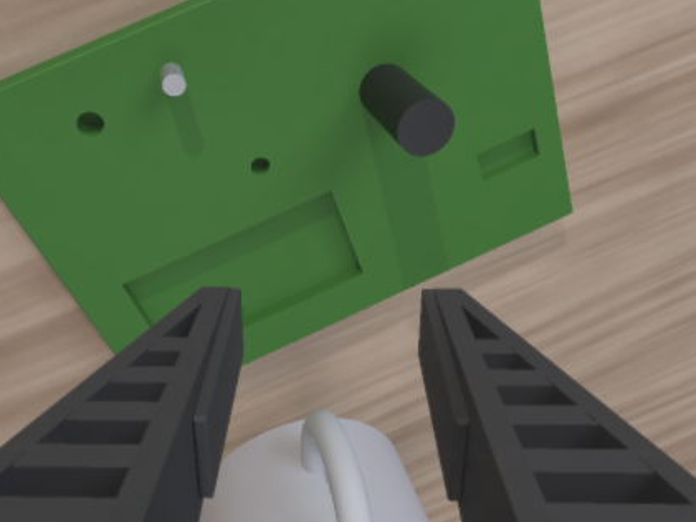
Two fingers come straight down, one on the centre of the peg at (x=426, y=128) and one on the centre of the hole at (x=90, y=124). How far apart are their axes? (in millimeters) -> About 79 millimeters
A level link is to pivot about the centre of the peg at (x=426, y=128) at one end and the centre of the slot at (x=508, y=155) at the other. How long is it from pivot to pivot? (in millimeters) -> About 49 millimeters
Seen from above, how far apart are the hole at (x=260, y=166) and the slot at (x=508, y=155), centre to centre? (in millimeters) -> About 78 millimeters
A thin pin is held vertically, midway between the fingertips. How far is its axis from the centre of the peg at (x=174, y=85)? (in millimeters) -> About 22 millimeters
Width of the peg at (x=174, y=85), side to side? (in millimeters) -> About 6 millimeters
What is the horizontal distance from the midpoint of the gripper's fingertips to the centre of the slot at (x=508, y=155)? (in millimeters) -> About 85 millimeters
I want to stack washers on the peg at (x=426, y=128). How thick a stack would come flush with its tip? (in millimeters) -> About 29 millimeters
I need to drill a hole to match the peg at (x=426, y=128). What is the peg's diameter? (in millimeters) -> About 15 millimeters
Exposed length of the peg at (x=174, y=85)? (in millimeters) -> About 9 millimeters
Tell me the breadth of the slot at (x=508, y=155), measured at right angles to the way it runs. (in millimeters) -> About 10 millimeters
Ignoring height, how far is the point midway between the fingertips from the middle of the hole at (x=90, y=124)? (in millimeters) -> About 38 millimeters
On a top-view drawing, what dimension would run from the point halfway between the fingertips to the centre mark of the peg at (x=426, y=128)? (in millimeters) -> About 41 millimeters
